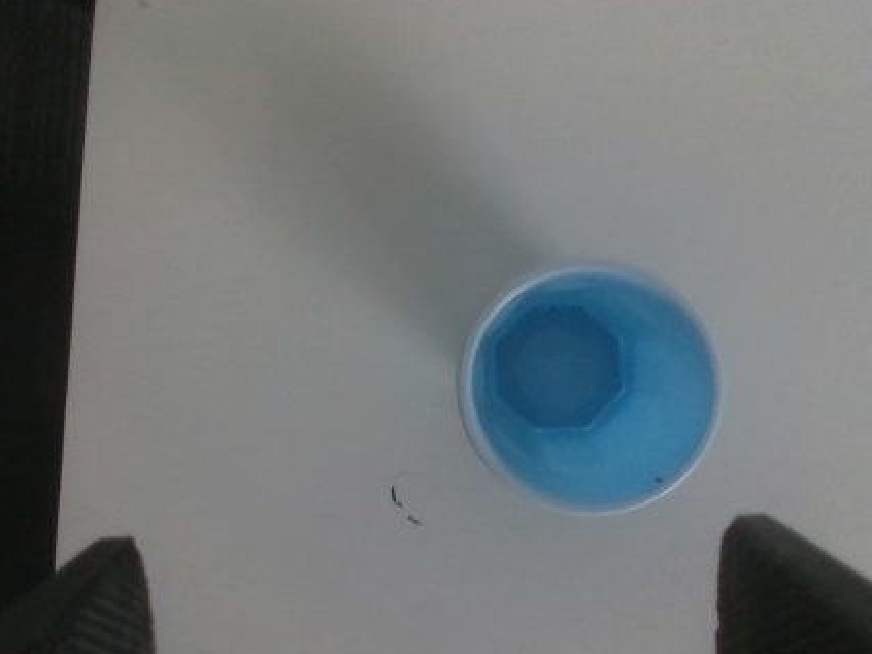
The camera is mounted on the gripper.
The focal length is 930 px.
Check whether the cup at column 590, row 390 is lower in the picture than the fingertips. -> no
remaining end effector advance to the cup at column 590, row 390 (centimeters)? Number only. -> 20.6
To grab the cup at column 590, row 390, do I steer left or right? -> right
